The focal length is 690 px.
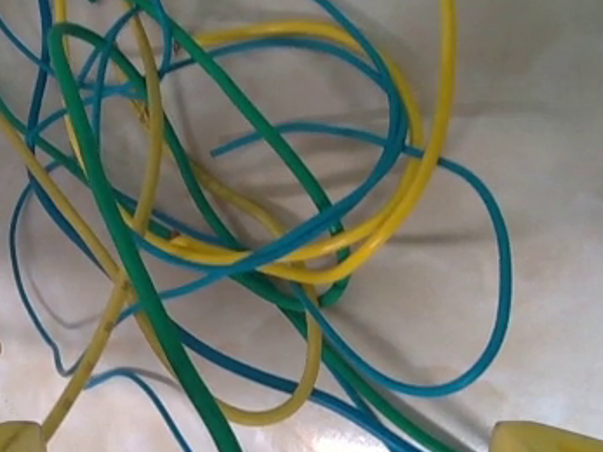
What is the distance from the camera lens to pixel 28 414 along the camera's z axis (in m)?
0.244

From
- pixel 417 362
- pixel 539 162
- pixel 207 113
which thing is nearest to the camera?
pixel 539 162

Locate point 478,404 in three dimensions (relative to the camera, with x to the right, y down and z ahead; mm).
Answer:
(37, 38, 148)

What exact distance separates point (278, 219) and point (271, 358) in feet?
0.120

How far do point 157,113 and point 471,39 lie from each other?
0.265 ft

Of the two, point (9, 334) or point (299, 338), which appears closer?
point (299, 338)

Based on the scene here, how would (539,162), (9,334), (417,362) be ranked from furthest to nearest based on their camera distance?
1. (9,334)
2. (417,362)
3. (539,162)

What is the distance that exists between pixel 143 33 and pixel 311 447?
11.7 cm

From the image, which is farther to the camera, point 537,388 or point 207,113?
point 207,113

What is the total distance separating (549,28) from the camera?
0.128 m

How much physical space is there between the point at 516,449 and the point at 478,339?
0.061 meters

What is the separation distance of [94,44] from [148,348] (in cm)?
9.0

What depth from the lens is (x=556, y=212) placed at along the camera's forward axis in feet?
0.436

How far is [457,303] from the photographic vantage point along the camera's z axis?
147 millimetres

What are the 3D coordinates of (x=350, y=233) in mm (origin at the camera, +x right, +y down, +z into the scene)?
(10, 1, 140)

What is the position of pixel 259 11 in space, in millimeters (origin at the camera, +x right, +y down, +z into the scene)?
(-10, -52, 162)

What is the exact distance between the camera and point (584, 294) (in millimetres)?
133

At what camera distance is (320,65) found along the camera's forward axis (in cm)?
15.5

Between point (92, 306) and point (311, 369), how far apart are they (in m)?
0.087

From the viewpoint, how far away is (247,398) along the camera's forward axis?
0.184m

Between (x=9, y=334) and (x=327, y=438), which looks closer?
(x=327, y=438)

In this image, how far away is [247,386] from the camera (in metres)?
0.183

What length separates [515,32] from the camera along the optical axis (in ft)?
0.430
